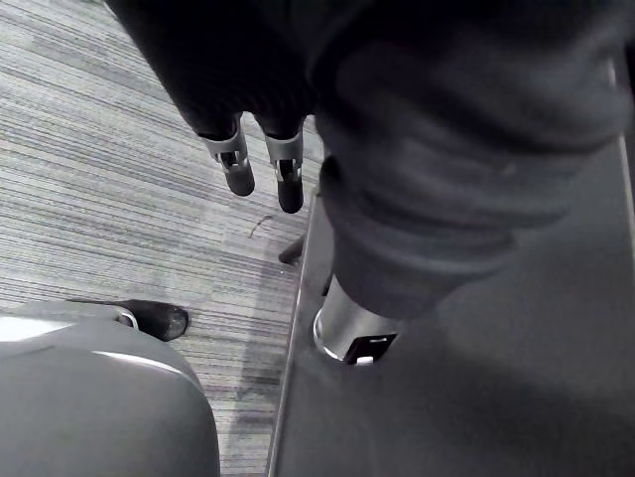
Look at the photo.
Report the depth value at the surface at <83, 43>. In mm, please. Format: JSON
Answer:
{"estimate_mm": 537}
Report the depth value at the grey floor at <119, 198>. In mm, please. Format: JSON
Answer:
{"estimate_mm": 532}
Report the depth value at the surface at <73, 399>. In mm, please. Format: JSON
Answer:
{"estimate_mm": 87}
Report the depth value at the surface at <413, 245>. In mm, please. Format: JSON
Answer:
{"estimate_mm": 76}
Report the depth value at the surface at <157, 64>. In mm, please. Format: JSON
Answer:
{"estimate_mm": 70}
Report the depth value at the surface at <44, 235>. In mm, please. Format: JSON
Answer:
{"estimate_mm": 483}
